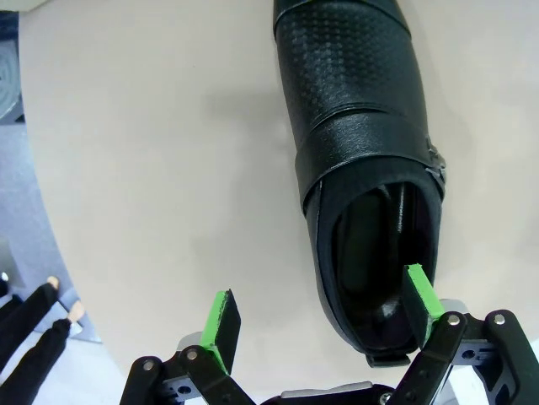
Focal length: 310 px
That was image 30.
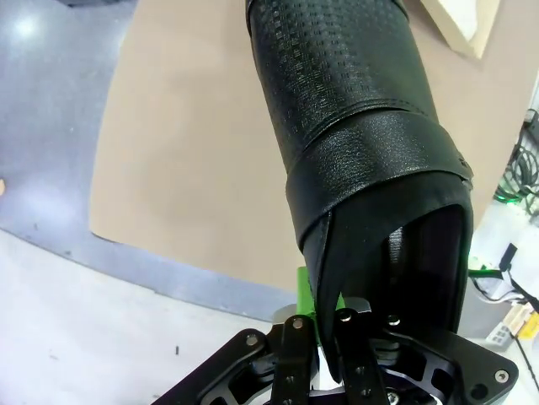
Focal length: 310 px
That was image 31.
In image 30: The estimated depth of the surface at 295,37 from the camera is 14.6 cm.
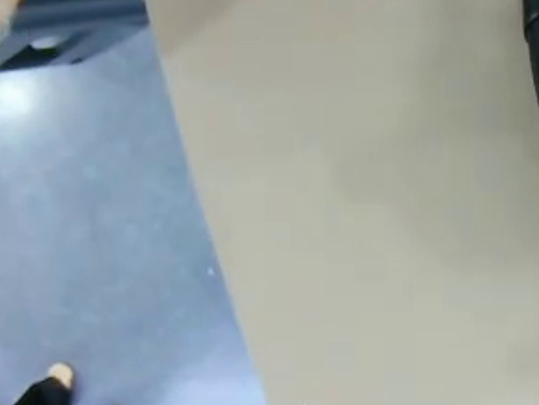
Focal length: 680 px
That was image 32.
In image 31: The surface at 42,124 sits 115.6 cm from the camera.
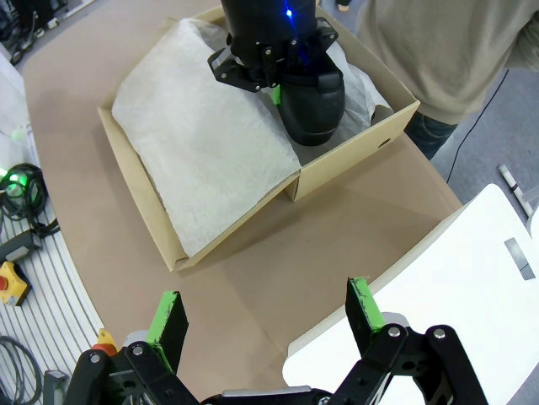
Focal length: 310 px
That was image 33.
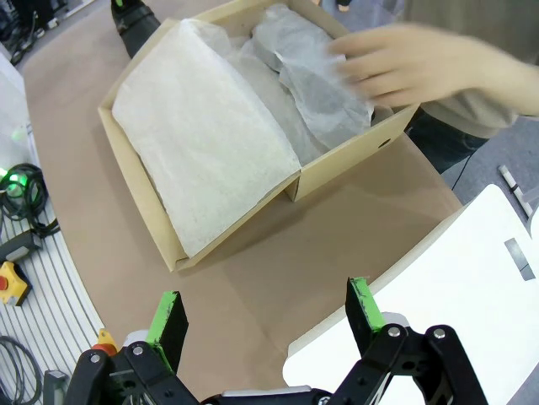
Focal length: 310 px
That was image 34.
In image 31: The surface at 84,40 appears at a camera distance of 103.3 cm.
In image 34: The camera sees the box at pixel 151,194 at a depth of 45.9 cm.
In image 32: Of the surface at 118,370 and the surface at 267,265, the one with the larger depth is the surface at 118,370.
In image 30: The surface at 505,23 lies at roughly 16.4 cm from the camera.
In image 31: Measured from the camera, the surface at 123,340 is 166.8 cm away.
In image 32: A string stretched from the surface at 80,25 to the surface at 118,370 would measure 103.2 cm.
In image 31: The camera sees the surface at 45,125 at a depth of 116.0 cm.
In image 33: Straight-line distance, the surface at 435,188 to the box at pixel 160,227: 45.0 cm.
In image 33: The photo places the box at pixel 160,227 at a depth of 43.2 cm.
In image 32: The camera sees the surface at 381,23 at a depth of 39.3 cm.
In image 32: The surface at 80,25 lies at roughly 124.3 cm from the camera.
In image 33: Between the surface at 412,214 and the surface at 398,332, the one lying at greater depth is the surface at 412,214.
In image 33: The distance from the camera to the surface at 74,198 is 46.5 cm.
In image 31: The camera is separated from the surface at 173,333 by 166.4 cm.
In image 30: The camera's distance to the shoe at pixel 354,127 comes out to 12.2 cm.
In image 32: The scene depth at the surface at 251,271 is 48.3 cm.
